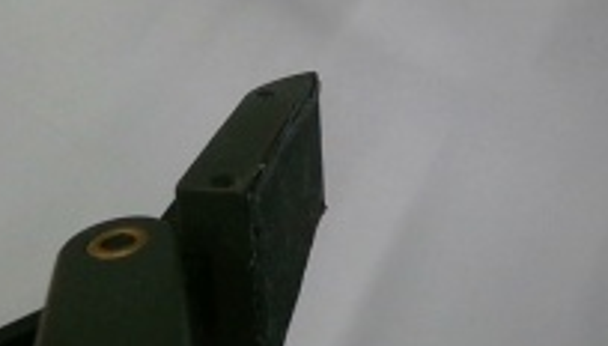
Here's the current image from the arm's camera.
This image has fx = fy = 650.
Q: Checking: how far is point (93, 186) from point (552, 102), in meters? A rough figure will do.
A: 0.15m
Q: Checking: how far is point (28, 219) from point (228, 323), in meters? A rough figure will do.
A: 0.13m
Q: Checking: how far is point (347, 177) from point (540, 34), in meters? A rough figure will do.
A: 0.09m
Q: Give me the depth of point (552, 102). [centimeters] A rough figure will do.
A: 21cm
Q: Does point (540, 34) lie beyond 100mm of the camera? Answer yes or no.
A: yes
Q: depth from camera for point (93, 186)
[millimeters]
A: 196mm
